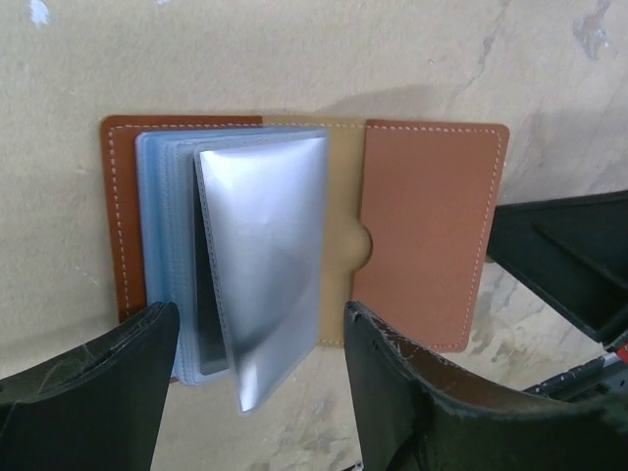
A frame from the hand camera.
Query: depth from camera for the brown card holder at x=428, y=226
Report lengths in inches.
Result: 7.2 inches
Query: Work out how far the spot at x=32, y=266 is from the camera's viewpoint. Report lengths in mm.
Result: 131 millimeters
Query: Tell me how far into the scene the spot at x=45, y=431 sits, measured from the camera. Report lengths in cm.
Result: 6.0 centimeters
